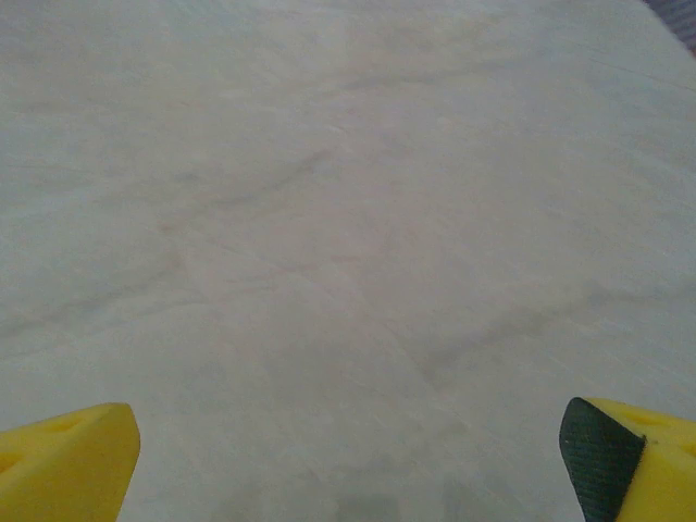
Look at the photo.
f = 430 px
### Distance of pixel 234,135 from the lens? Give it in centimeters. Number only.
23.8

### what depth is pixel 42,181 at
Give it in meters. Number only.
0.223

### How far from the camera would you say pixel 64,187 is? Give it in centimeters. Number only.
22.0

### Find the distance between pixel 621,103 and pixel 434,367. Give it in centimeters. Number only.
20.0

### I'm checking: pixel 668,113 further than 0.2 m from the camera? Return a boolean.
true

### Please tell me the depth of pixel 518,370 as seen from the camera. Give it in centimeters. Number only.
16.4

